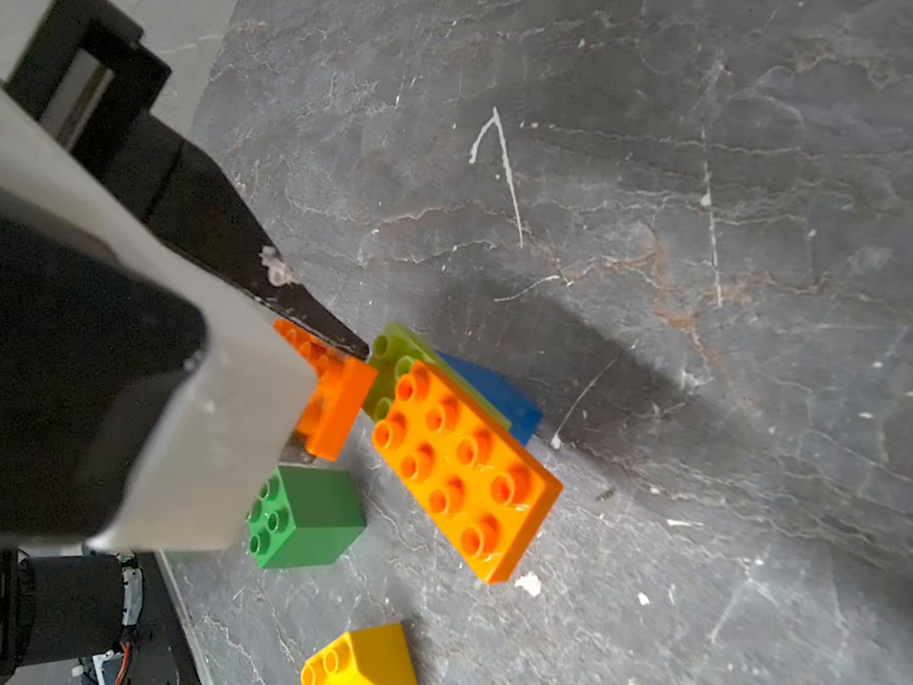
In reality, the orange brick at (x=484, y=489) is 32mm wide.
